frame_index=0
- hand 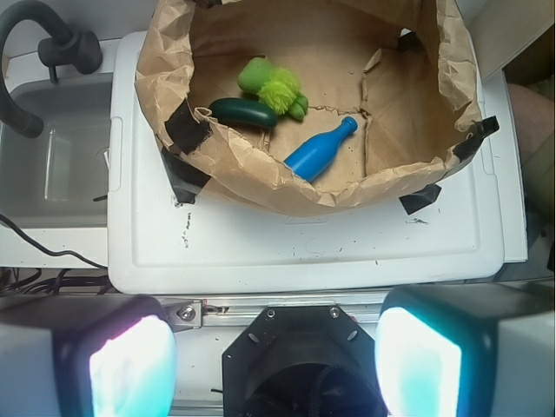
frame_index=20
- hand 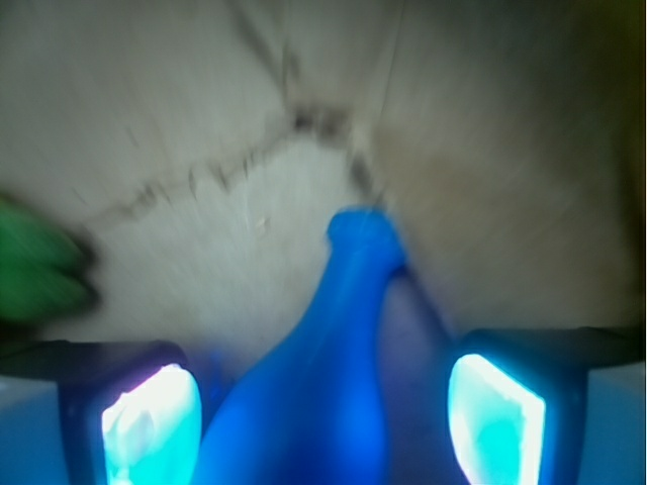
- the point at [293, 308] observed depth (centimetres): 7.6
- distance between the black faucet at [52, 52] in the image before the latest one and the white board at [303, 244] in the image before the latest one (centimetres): 34.5
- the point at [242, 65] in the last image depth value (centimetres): 8.0
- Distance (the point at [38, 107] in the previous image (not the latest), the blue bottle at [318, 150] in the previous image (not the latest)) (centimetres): 35.6
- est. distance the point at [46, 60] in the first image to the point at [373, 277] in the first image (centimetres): 42.7
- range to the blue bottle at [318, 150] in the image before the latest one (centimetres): 27.1
